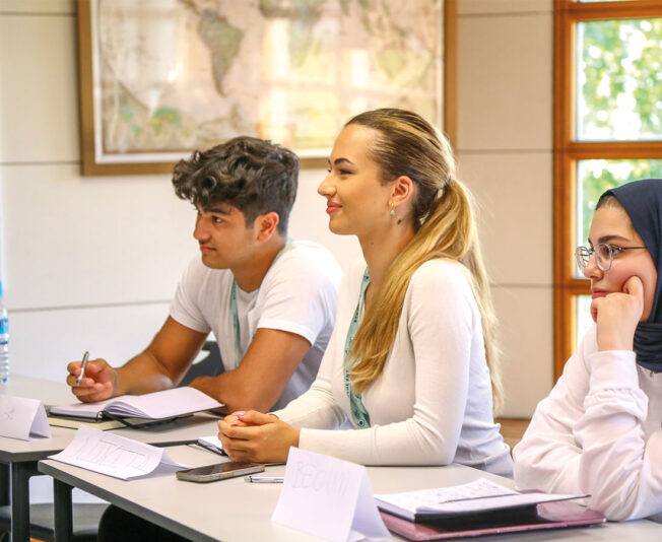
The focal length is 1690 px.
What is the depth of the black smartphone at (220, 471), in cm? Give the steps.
Edge pixels: (177, 479), (261, 464)
Real span parallel to the image plane: about 15.7 cm
Span in pixels = sqrt((261 - 177)^2 + (479 - 464)^2) = 85 px
Depth = focal length * real span / span in pixels = 1690 * 15.7 / 85 = 312.2 cm
